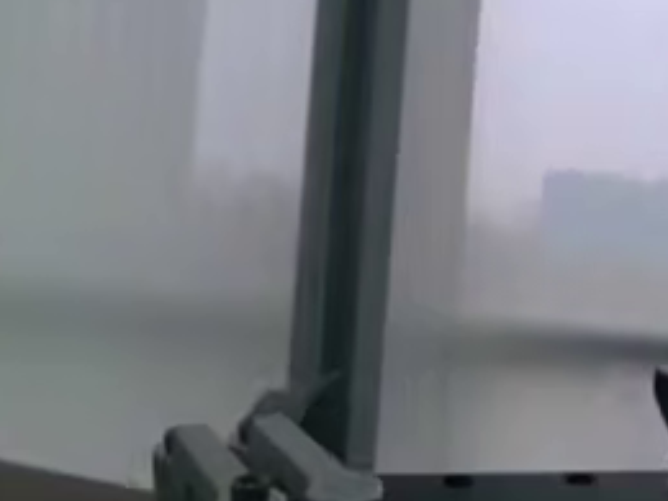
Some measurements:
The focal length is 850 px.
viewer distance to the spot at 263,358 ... 92 centimeters
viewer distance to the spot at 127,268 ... 98 centimeters
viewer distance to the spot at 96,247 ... 100 centimeters
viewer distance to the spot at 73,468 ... 100 centimeters
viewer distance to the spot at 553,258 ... 79 centimeters
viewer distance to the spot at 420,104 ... 86 centimeters
